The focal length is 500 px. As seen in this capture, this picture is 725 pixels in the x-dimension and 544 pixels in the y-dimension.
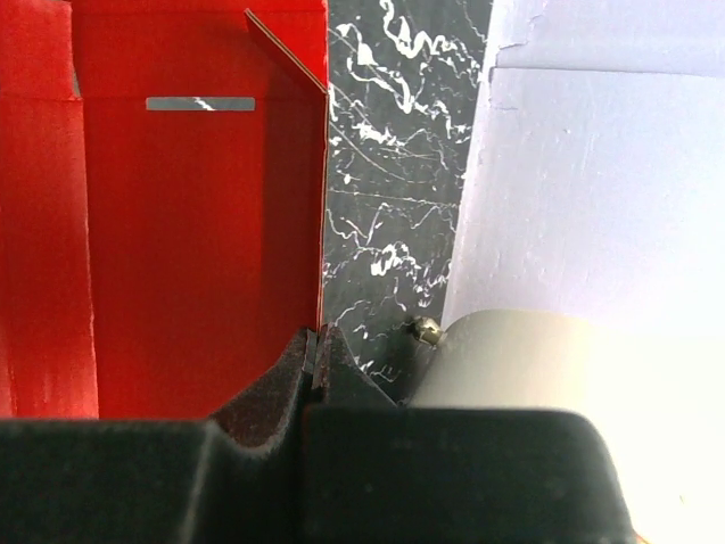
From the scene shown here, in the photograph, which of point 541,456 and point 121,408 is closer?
point 541,456

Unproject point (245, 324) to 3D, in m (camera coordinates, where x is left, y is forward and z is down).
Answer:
(0.038, 0.158, 0.017)

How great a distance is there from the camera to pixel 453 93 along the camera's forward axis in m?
0.47

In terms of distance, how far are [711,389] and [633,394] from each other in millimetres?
162

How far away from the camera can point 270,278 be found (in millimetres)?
154

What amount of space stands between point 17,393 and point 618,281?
1.691 feet

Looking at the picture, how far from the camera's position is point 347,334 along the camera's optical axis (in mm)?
377

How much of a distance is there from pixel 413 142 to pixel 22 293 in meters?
0.32

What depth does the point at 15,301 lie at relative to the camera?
5.97 inches

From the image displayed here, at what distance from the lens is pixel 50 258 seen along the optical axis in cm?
15.3

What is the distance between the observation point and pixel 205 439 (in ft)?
0.11

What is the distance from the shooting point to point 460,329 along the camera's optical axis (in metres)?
0.47

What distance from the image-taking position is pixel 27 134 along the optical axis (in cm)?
14.5

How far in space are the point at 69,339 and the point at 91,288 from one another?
0.062 ft

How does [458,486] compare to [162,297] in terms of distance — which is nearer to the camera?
[458,486]

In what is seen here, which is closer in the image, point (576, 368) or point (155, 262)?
point (155, 262)

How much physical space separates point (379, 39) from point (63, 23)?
0.759 ft

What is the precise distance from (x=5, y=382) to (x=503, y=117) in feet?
1.72

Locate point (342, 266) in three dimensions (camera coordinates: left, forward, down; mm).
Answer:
(15, 350, -4)

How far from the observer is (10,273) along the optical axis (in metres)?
0.15

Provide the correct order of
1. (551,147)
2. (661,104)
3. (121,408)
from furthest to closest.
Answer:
(551,147) → (661,104) → (121,408)

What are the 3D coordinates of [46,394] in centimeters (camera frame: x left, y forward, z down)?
(10.6, 15.9, 4.1)

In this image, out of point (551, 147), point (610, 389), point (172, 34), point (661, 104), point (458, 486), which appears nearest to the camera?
point (458, 486)
